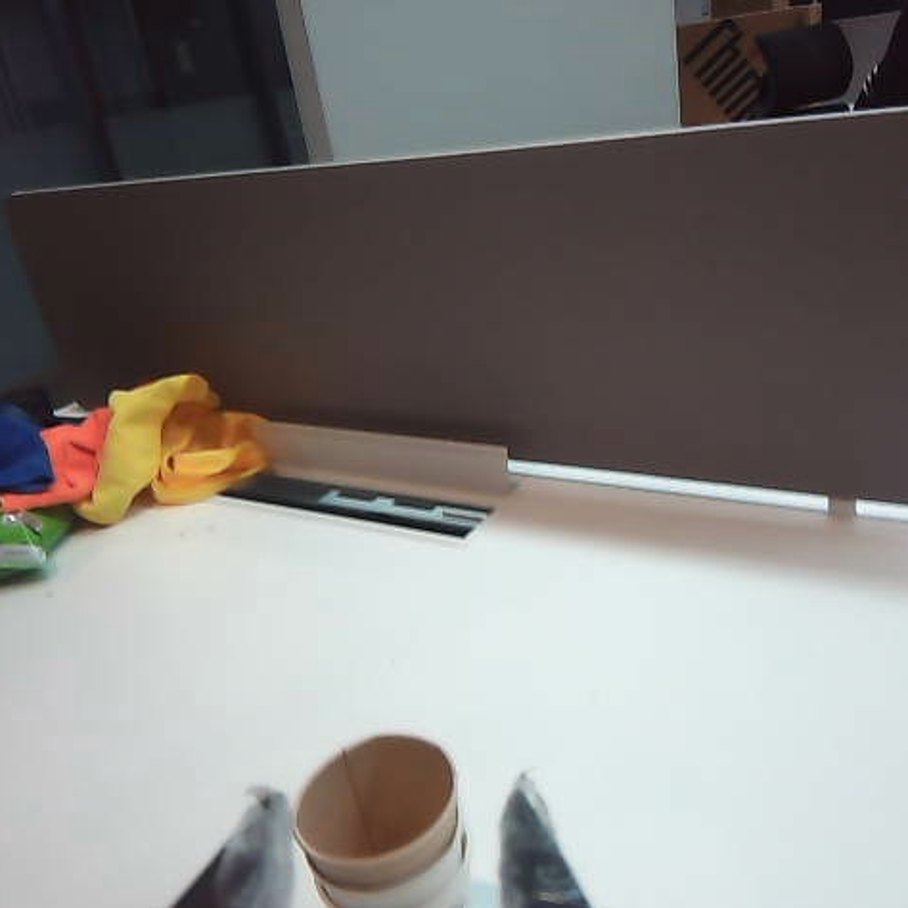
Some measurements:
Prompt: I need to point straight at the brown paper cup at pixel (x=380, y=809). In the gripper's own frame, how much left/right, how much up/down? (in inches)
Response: Go 1.8 inches left and 11.8 inches down.

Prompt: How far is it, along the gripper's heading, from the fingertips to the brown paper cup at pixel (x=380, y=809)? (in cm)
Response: 21.9 centimetres in the pointing direction.

